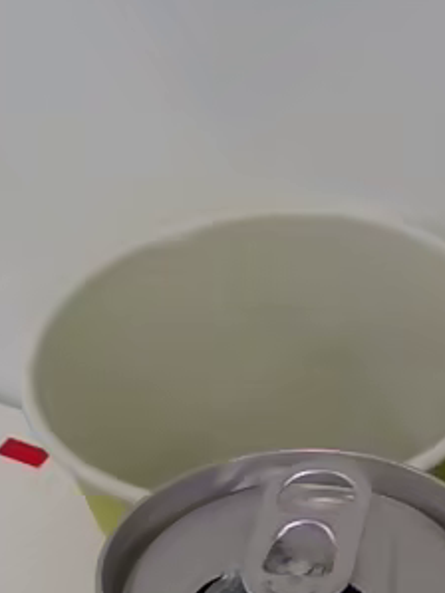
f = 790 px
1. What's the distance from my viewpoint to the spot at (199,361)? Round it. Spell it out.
forty-two centimetres
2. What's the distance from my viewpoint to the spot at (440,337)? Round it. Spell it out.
thirty-seven centimetres
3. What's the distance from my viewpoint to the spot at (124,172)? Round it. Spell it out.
forty-six centimetres
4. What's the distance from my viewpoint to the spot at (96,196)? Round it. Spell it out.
forty-eight centimetres
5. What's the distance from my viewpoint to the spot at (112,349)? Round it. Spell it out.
thirty-eight centimetres
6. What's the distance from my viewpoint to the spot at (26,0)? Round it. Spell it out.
forty-two centimetres
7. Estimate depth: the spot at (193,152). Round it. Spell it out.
forty-two centimetres
